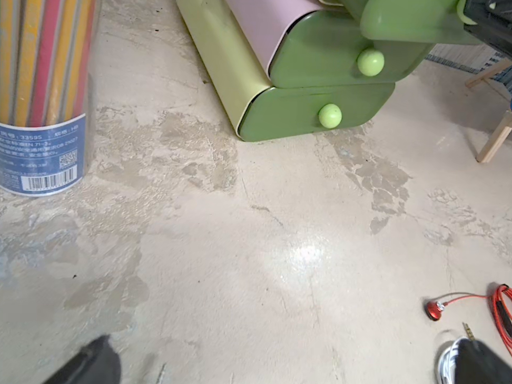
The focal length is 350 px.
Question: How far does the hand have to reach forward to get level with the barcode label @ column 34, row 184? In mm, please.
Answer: 139mm

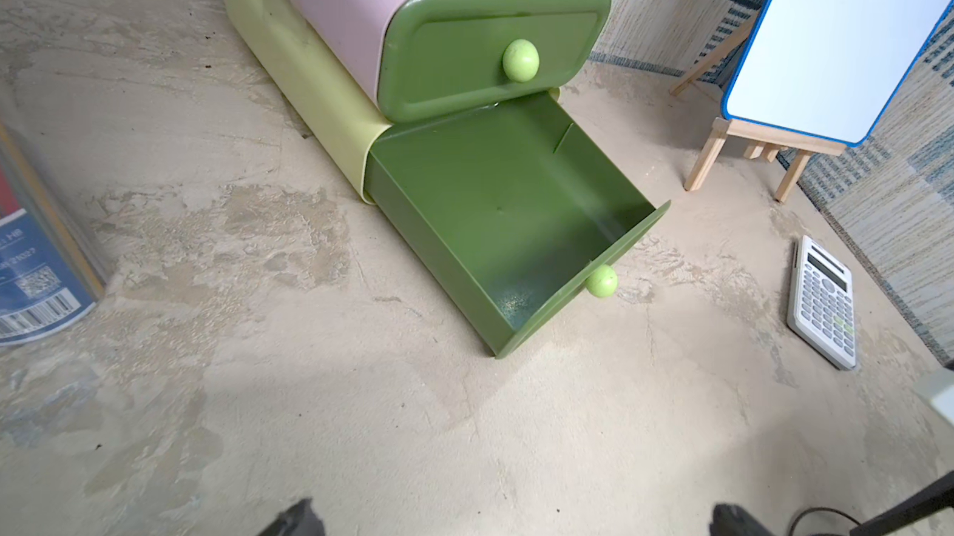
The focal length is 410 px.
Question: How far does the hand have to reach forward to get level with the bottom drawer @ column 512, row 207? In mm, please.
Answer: 288mm

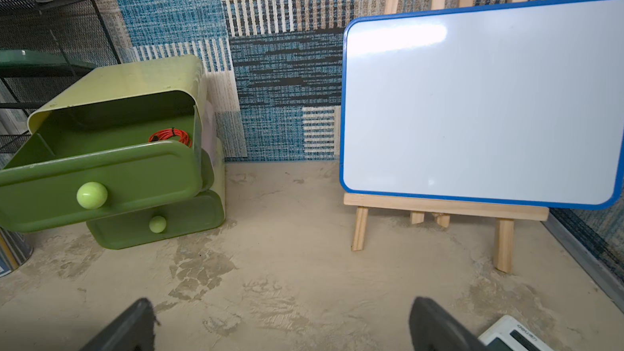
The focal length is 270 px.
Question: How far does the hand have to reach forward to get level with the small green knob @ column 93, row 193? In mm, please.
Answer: 152mm

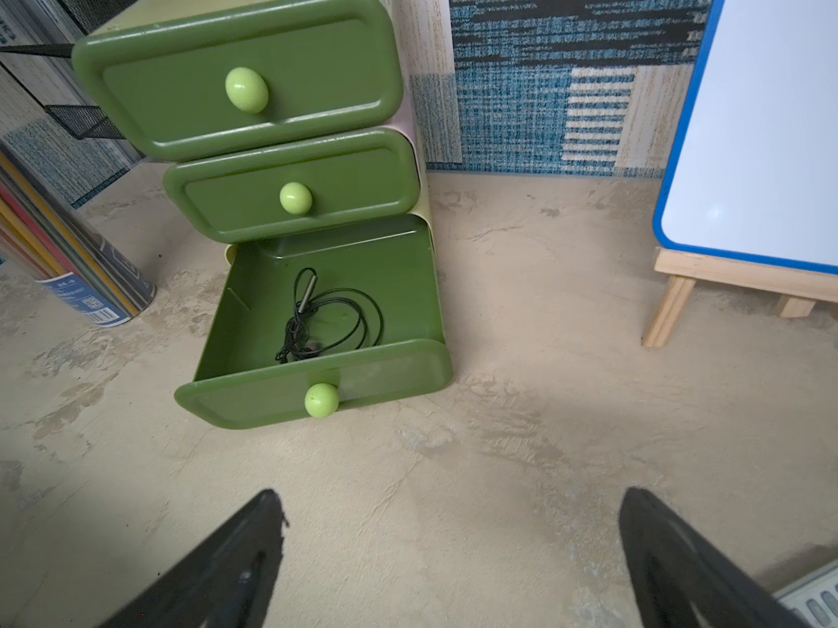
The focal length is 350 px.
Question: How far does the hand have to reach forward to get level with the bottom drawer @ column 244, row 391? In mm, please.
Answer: 143mm

